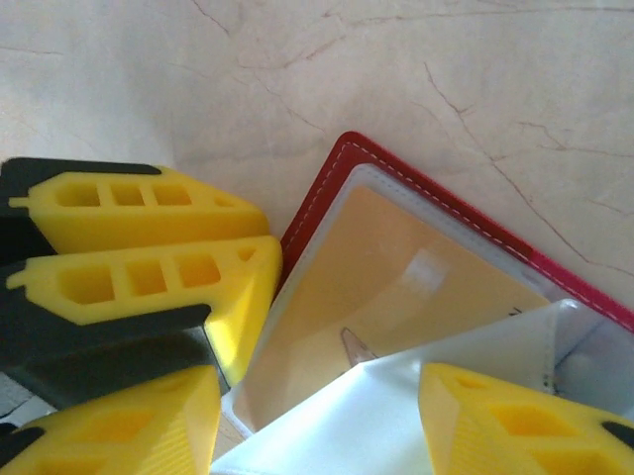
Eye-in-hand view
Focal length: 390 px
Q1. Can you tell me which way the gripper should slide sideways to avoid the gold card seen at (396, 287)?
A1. Left.

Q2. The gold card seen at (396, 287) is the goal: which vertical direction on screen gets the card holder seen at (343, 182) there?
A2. Down.

